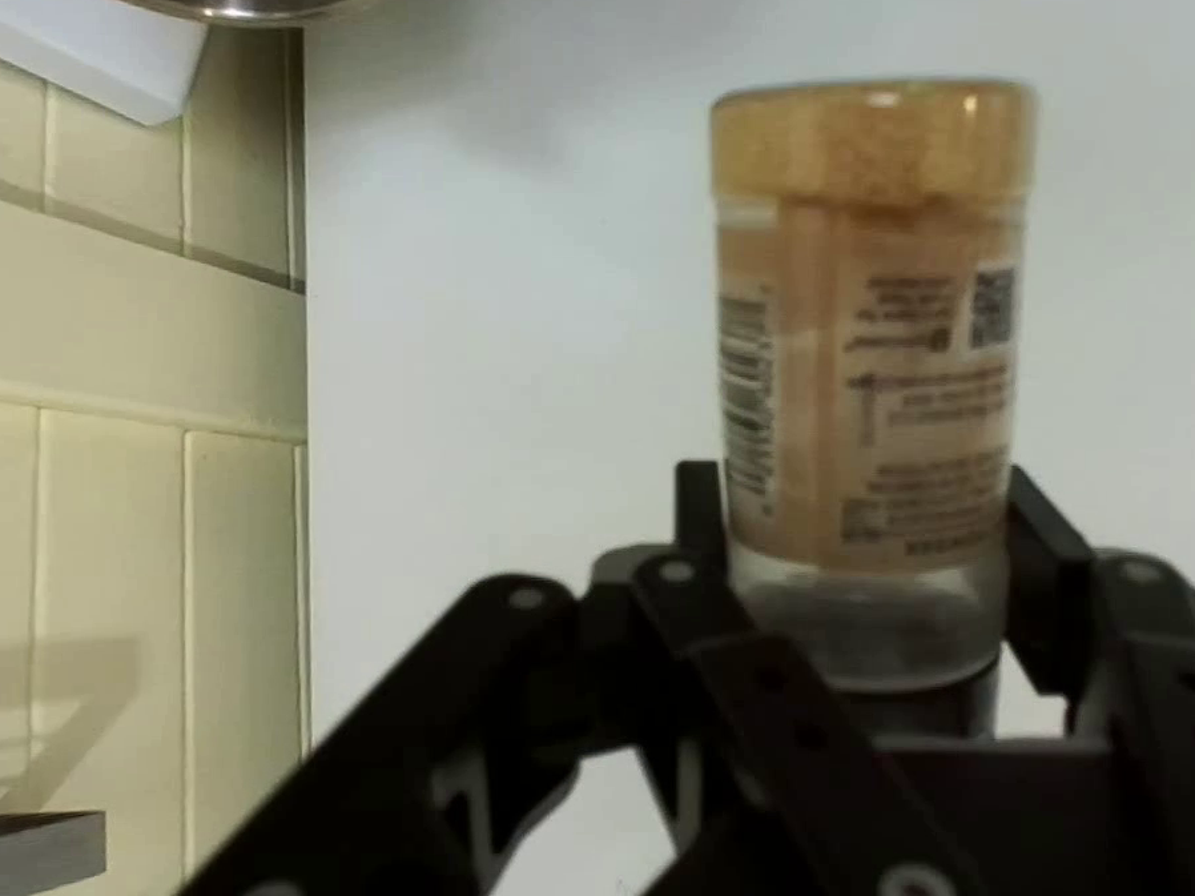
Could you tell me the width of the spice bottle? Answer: 0.039m
